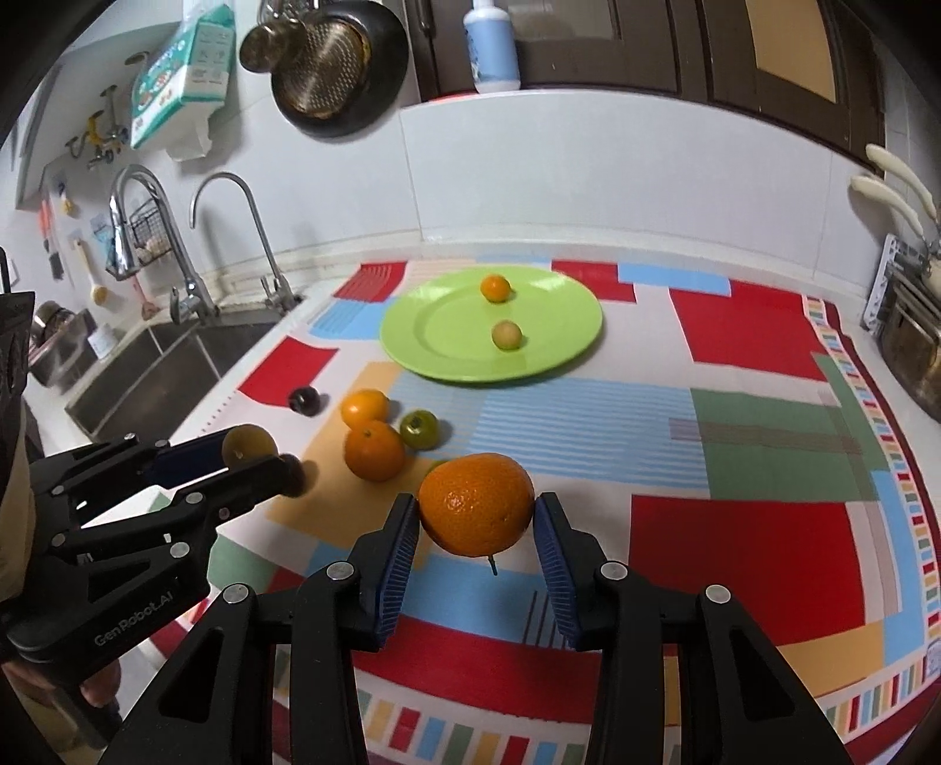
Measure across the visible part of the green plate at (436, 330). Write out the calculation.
Physical span ≈ 21.4 cm
Edge pixels: (379, 336), (602, 311)
Span in pixels = √((602 - 379)² + (336 - 311)²) = 224 px
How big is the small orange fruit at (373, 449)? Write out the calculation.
Physical span ≈ 3.8 cm
Edge pixels: (364, 424), (384, 481)
Span in pixels = √((384 - 364)² + (481 - 424)²) = 60 px
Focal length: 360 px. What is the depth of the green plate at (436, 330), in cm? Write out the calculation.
Depth = focal length · physical span / span in pixels = 360 · 21.4 / 224 = 34.4 cm
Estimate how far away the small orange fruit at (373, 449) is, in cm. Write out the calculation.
Depth = focal length · physical span / span in pixels = 360 · 3.8 / 60 = 22.8 cm
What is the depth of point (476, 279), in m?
0.410
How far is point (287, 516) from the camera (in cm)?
21.7
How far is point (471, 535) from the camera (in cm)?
10.3
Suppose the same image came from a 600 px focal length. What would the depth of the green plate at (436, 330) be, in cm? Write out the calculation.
Depth = focal length · physical span / span in pixels = 600 · 21.4 / 224 = 57.3 cm
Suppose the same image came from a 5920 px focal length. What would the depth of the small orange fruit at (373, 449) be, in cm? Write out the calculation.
Depth = focal length · physical span / span in pixels = 5920 · 3.8 / 60 = 374.9 cm
